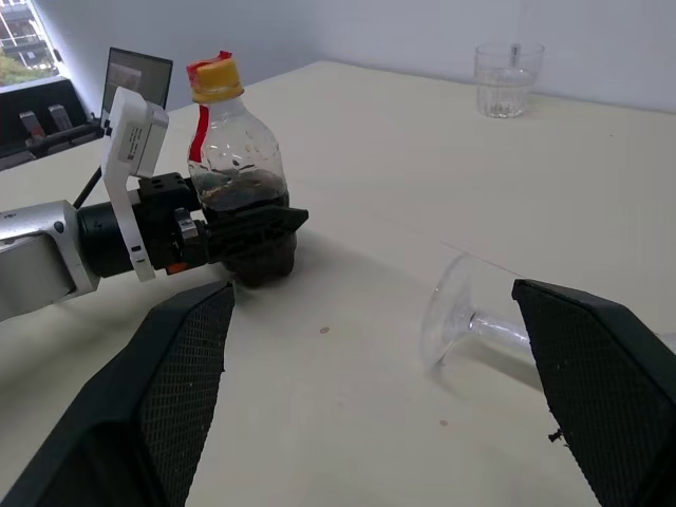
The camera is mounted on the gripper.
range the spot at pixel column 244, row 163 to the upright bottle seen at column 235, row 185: 1.6 cm.
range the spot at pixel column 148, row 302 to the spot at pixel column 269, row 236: 11.2 cm.
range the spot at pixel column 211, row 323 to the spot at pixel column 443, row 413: 18.0 cm.
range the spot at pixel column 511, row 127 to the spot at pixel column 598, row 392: 50.0 cm.
